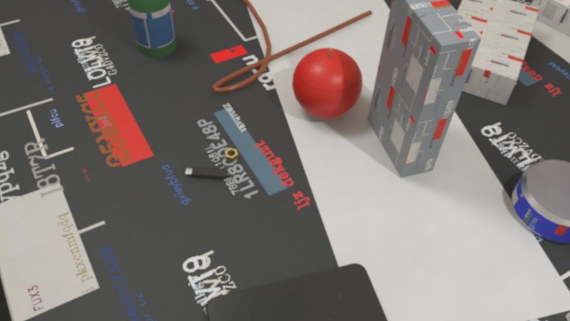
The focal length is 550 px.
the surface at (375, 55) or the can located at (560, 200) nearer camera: can located at (560, 200)
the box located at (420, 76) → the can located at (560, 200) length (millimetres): 186
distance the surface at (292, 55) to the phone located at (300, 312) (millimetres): 360
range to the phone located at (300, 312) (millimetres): 467
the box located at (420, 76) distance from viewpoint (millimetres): 493
